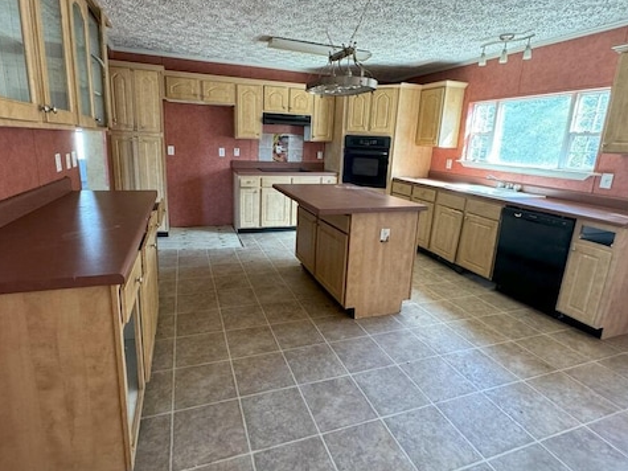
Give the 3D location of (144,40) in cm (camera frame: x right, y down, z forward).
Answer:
(-192, -221, 370)

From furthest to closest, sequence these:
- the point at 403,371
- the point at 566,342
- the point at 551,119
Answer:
the point at 551,119, the point at 566,342, the point at 403,371

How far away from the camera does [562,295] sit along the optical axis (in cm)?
286

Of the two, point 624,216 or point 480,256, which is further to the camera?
point 480,256

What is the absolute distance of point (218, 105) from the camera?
472 cm

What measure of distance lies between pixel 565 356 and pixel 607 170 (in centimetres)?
170

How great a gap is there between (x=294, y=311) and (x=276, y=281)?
2.01 ft

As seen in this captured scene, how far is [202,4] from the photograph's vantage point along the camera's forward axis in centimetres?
263

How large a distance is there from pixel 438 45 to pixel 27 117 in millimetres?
3807

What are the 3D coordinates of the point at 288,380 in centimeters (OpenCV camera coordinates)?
(-15, 84, 205)

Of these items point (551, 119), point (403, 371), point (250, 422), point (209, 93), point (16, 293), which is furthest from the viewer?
point (209, 93)

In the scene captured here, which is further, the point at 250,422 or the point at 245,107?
the point at 245,107

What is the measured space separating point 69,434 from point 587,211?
141 inches

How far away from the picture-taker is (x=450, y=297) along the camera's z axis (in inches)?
129

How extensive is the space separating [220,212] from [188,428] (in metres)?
3.92

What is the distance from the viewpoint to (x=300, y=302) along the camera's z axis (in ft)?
9.83

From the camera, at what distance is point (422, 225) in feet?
14.4

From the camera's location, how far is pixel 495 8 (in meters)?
2.61

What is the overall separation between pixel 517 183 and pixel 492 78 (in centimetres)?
131

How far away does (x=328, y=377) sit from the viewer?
2098mm

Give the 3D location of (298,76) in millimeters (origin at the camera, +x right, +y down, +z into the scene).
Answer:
(-256, -2472, 5160)

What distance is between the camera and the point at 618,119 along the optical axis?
105 inches

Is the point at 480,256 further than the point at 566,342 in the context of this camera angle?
Yes
